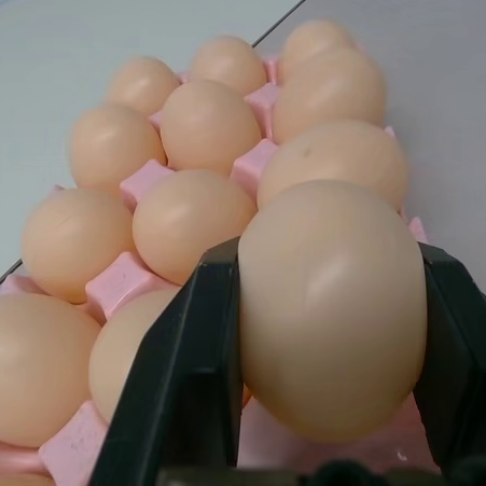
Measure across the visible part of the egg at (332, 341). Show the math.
Physical size: about 4.7 cm
Edge pixels: (329, 181), (335, 440)
Size in pixels = sqrt((335 - 329)^2 + (440 - 181)^2) = 259 px
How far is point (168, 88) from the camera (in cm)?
19.9
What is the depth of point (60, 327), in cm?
11.4
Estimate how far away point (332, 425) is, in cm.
7.2
